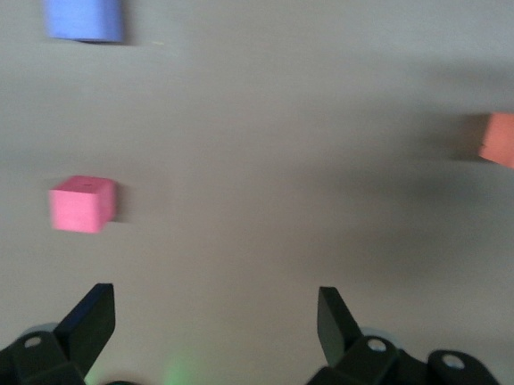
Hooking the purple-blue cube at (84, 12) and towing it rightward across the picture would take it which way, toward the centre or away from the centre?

toward the centre

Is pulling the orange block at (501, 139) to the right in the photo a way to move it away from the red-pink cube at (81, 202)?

yes

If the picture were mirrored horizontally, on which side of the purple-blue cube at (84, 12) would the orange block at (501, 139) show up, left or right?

left

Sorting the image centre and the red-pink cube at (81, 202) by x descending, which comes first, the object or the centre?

the centre

